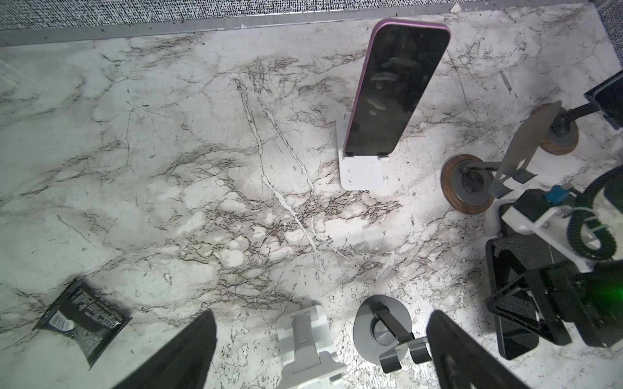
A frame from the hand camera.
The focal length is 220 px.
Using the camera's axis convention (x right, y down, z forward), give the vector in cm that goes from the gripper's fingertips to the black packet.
-26.9, 7.1, 14.8
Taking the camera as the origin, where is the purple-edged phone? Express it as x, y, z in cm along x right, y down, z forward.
7.6, -12.6, 19.0
